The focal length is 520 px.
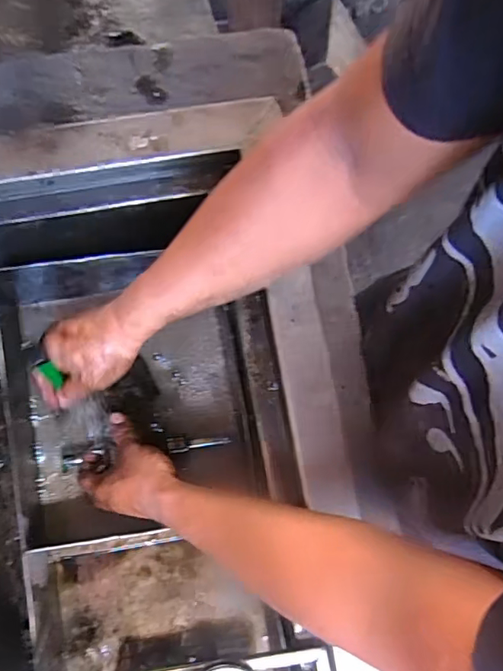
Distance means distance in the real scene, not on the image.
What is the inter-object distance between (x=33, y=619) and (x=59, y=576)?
0.11m

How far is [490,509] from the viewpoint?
0.30 m

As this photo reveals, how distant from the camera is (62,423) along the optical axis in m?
0.64

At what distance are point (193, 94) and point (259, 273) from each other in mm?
241

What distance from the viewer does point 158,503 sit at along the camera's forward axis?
0.47 metres

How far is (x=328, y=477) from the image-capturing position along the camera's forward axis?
482 mm

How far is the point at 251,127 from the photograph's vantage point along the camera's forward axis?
1.969ft

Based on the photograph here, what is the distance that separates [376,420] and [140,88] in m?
0.41

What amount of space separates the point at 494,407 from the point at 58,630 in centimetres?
56.0

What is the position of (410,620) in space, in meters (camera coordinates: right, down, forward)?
(0.093, 0.173, 0.290)

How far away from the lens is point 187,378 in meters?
0.69

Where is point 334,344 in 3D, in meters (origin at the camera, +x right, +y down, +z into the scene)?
(0.075, 0.021, 0.529)

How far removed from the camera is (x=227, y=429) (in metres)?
0.65

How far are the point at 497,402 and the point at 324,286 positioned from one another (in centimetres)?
24.8

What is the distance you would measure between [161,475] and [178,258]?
20.9 centimetres

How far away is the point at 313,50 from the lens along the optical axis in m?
1.73

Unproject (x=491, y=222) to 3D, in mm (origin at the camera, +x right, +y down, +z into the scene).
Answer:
(120, -50, 304)

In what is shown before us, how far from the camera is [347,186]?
16.46 inches
